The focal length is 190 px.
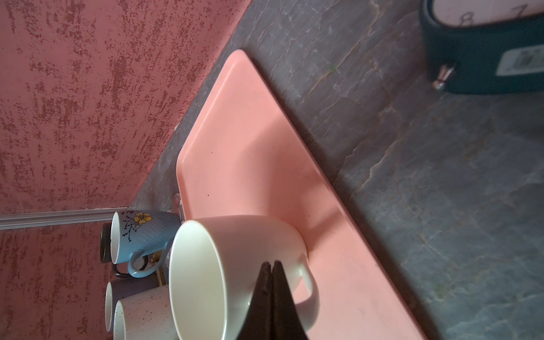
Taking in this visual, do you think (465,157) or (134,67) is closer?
(465,157)

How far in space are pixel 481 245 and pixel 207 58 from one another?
0.427m

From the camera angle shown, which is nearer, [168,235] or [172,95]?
[168,235]

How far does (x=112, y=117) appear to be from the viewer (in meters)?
0.415

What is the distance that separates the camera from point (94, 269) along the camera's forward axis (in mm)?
698

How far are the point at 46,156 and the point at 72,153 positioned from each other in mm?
49

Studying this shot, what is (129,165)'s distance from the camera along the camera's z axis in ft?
1.900

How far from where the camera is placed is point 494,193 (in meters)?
0.108

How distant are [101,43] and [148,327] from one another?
1.337 ft

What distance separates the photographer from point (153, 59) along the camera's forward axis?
340 mm

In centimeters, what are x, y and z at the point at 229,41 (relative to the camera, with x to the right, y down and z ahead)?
(-6.5, -19.1, 31.7)

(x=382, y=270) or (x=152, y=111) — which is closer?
(x=382, y=270)

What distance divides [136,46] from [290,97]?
0.282 meters

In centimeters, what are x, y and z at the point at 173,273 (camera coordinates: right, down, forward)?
(-7.7, 8.3, 15.6)

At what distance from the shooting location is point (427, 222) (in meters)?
0.127

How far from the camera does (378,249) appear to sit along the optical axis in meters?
0.146

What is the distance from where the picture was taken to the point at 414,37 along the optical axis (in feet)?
0.457

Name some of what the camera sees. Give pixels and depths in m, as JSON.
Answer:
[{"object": "teal clock", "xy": [485, 59], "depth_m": 0.085}]
